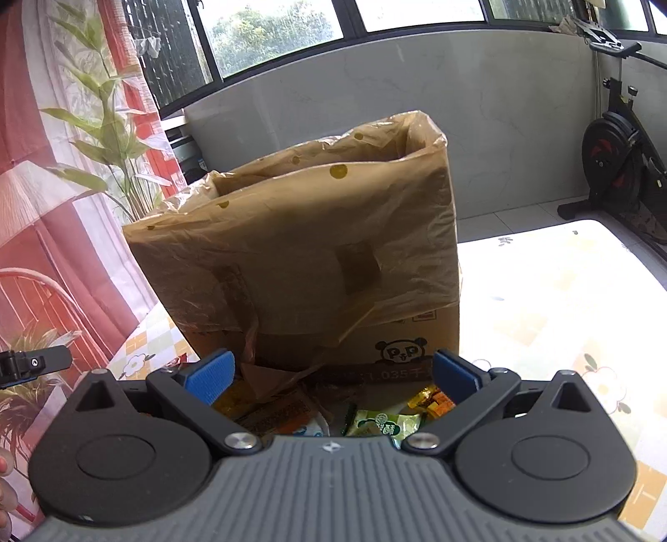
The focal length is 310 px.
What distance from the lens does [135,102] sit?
24.13 inches

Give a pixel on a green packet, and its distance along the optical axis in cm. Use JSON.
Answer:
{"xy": [381, 423], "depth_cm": 25.3}

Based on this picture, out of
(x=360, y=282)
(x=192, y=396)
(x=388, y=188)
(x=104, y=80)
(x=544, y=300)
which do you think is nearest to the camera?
(x=192, y=396)

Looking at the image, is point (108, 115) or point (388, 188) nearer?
point (388, 188)

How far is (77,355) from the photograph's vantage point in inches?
17.14

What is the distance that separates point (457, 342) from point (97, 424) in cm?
26.9

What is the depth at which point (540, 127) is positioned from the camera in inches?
48.30

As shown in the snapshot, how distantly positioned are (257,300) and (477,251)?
35.8cm

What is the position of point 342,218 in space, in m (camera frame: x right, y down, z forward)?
(0.007, -0.038, 0.203)

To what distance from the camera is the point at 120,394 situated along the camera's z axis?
0.218 ft

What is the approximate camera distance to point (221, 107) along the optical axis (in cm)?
128.5

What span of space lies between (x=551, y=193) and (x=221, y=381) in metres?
1.924

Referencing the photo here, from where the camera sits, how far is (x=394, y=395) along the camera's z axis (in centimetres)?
29.0

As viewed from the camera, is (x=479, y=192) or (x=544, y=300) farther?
(x=479, y=192)

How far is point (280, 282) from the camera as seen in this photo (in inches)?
9.59

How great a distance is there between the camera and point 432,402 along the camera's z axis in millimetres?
258

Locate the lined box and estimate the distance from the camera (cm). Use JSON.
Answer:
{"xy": [317, 250], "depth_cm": 22.2}

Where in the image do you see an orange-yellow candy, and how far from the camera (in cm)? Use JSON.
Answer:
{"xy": [426, 397], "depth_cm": 27.0}

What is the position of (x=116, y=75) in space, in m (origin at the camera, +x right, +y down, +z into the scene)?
(-0.561, -0.522, 0.531)

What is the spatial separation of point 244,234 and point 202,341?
0.165 meters
